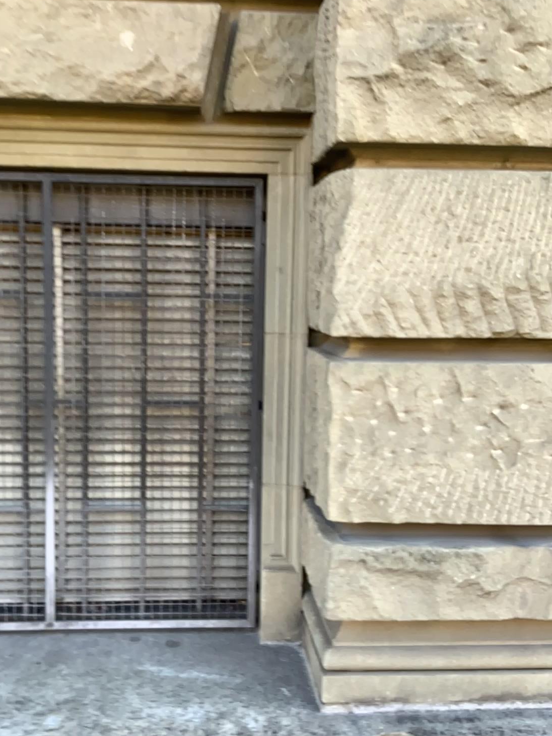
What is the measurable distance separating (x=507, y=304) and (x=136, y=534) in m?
1.48

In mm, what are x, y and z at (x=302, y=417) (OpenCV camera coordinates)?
(87, 159, 2618)

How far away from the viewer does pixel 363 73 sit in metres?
2.11

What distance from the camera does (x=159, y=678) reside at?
243 centimetres

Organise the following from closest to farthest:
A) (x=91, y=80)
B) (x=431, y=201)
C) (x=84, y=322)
(x=431, y=201) < (x=91, y=80) < (x=84, y=322)

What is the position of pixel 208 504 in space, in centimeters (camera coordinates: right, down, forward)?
(-23, 47, 281)

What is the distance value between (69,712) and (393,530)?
3.38 feet

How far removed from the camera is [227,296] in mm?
2719

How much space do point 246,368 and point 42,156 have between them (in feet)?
3.10

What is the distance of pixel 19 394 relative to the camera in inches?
107

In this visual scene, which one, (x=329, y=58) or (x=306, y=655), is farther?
(x=306, y=655)

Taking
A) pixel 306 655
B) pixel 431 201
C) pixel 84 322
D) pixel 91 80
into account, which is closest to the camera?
pixel 431 201

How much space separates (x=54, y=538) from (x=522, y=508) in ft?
5.11

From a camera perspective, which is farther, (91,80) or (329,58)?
(91,80)

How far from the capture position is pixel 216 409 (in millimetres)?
2765

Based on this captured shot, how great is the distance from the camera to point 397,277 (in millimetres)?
2151

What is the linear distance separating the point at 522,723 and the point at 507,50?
5.94 ft

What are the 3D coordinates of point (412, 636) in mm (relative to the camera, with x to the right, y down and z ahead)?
(388, 763, 2322)

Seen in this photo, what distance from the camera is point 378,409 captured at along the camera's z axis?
2.19m

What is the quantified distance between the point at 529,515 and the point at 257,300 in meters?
1.08

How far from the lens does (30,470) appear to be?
9.01ft

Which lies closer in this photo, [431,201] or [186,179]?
[431,201]

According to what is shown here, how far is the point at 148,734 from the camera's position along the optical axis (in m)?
2.14
